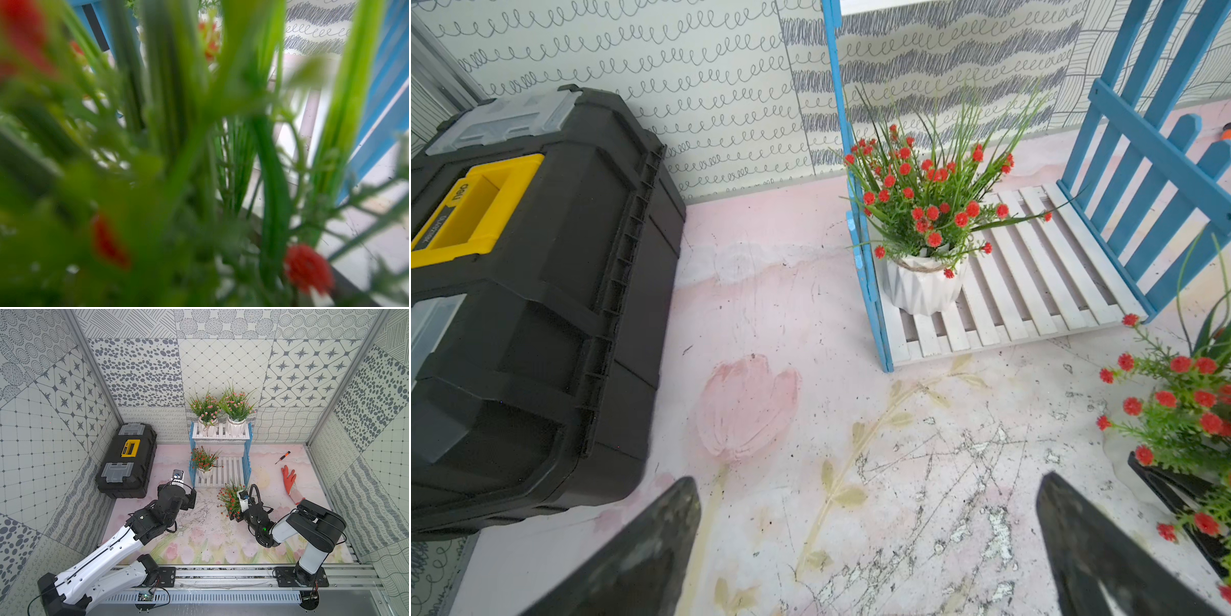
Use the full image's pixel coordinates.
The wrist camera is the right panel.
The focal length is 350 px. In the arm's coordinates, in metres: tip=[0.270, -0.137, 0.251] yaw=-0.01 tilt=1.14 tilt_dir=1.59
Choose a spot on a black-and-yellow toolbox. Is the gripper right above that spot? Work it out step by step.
Black-and-yellow toolbox: pixel (517, 298)
Where the gripper would land: (892, 558)
Gap right in the picture ≈ -0.252 m
Gap up in the picture ≈ 0.132 m
Picture right, in the arm's axes = (cos(yaw), sin(yaw)) = (cos(-0.01), sin(-0.01)) = (1.000, -0.010)
Picture up, in the arm's axes = (-sin(yaw), cos(yaw)) = (0.010, 1.000)
Move = gap right × picture right + gap up × picture up = -0.252 × (1.000, -0.010) + 0.132 × (0.010, 1.000) = (-0.251, 0.135) m
New position = tip + move = (0.270, -0.137) + (-0.251, 0.135) = (0.019, -0.002) m
Length of the move = √((-0.251)² + 0.135²) = 0.285 m
Lined up (within 0.02 m)? 0.285 ≥ 0.02, so no
